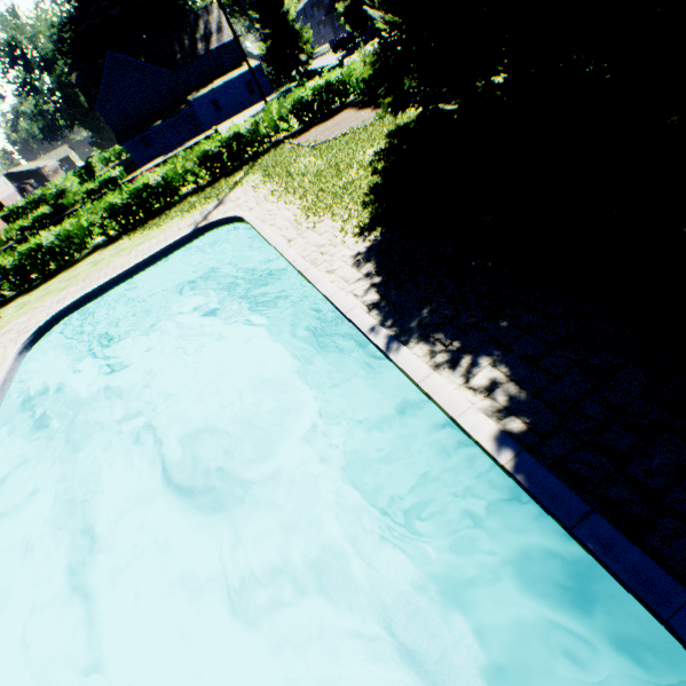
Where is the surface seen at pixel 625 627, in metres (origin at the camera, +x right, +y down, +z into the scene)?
(3.06, 3.07, 3.99)

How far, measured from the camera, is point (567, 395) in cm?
447

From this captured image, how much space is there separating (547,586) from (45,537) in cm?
1198

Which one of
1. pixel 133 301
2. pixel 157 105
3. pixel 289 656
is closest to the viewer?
pixel 289 656

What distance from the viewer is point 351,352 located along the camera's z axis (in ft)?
34.0

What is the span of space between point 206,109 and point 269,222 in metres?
43.8

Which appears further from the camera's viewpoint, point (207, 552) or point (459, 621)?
point (207, 552)

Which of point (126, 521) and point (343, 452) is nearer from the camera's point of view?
point (343, 452)

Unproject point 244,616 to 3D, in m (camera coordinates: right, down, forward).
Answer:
(-1.67, 4.65, 6.35)

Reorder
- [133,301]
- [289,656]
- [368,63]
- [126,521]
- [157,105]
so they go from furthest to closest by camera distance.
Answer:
[157,105], [133,301], [368,63], [126,521], [289,656]

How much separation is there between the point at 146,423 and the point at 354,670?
9695 mm

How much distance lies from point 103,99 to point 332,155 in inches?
1834

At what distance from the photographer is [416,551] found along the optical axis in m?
5.96

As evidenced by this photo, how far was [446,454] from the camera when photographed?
6953mm

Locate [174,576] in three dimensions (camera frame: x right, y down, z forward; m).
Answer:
(-3.37, 4.68, 7.48)

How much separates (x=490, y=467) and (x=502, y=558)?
1.61m

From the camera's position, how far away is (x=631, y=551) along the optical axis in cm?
324

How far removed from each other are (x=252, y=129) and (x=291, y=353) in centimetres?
1705

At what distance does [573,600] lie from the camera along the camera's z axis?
188 inches

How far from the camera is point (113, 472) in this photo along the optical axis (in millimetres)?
10841

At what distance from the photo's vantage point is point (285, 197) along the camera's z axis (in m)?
14.1

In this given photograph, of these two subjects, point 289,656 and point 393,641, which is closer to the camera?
point 393,641

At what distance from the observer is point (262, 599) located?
21.1ft
